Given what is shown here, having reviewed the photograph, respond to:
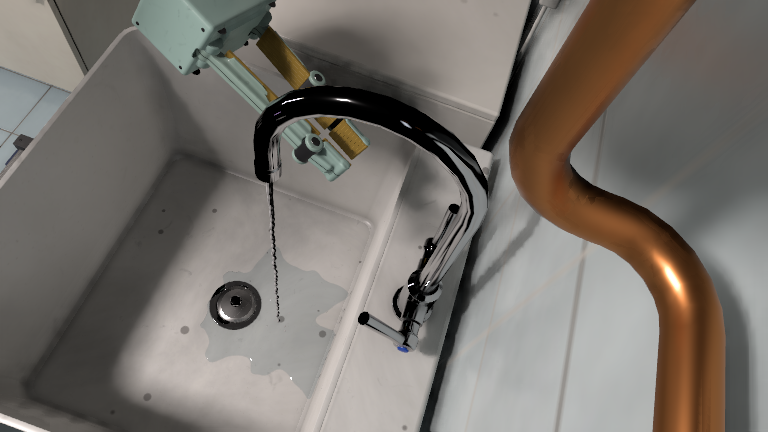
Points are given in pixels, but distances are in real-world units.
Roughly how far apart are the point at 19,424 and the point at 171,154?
2.024ft

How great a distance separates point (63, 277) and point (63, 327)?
10.0cm

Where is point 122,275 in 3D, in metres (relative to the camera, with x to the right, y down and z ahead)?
(-0.467, 0.106, 0.960)

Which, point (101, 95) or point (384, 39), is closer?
point (101, 95)

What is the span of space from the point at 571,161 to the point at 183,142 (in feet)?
2.680

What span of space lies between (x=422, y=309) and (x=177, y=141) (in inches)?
26.52

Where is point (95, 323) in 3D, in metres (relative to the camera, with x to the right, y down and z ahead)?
(-0.492, 0.183, 0.917)

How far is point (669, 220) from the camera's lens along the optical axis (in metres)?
0.271

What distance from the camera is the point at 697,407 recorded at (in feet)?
0.473

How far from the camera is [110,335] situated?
0.912m

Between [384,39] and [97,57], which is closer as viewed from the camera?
[384,39]

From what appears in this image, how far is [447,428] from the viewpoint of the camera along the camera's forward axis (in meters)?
0.564

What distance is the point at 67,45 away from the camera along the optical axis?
4.817 ft

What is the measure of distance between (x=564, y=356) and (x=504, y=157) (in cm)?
51.9

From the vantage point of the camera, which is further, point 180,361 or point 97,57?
point 97,57

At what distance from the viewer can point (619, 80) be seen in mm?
120

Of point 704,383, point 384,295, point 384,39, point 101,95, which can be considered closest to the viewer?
point 704,383

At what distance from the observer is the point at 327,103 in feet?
1.263

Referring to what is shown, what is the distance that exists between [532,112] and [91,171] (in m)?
0.865

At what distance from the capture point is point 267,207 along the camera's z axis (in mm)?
1065

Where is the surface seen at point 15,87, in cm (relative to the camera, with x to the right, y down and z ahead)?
(-118.2, -41.2, 172.5)

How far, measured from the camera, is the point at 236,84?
557mm

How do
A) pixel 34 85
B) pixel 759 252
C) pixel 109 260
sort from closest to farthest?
pixel 759 252 → pixel 109 260 → pixel 34 85
